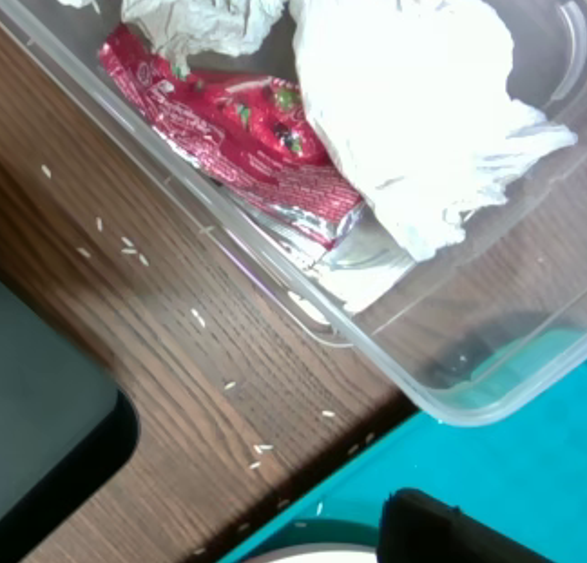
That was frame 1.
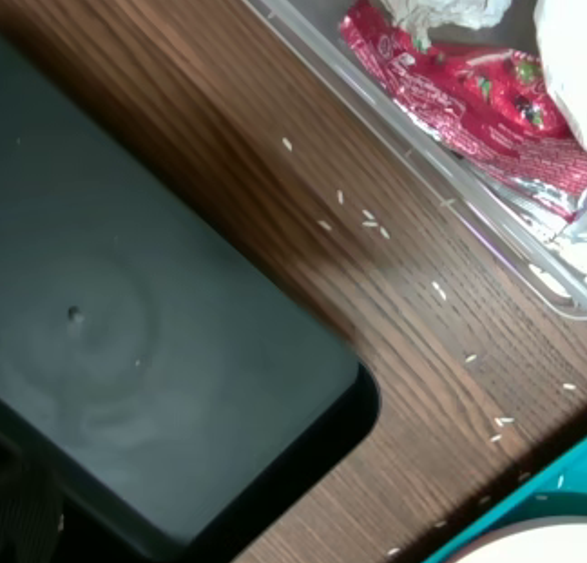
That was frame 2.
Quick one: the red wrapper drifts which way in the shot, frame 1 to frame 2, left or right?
right
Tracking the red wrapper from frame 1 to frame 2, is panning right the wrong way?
no
